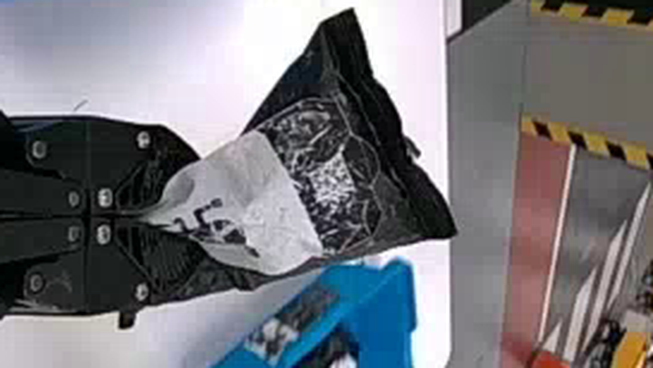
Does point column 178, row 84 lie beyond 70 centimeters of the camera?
no
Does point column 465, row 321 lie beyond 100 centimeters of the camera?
yes
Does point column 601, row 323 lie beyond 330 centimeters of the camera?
yes
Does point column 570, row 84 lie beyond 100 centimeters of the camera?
yes
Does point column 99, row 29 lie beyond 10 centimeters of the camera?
yes
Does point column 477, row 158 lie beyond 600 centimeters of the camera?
no
